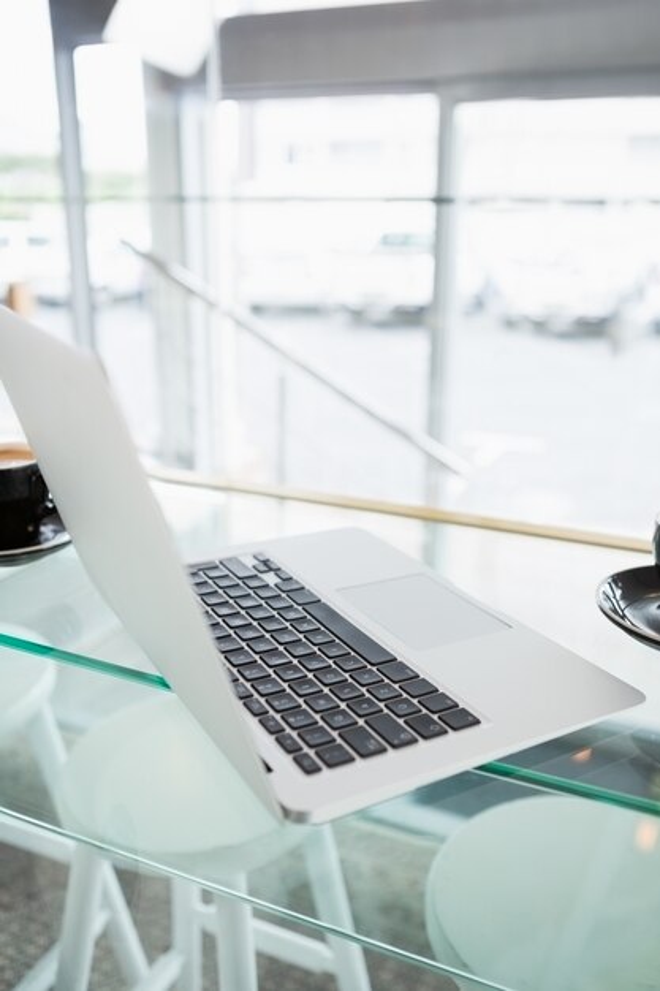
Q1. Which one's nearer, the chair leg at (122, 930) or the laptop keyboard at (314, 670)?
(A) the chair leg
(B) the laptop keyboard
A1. (B) the laptop keyboard

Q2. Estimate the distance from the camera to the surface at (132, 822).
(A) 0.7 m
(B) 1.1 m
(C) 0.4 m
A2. (B) 1.1 m

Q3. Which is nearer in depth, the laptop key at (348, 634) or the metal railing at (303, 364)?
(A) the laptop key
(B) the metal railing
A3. (A) the laptop key

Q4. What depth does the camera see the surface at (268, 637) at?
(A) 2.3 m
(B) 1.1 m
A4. (B) 1.1 m

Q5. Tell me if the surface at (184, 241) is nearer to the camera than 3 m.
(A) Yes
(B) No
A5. (B) No

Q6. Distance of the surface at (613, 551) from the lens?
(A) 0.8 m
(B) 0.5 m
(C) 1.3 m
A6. (C) 1.3 m

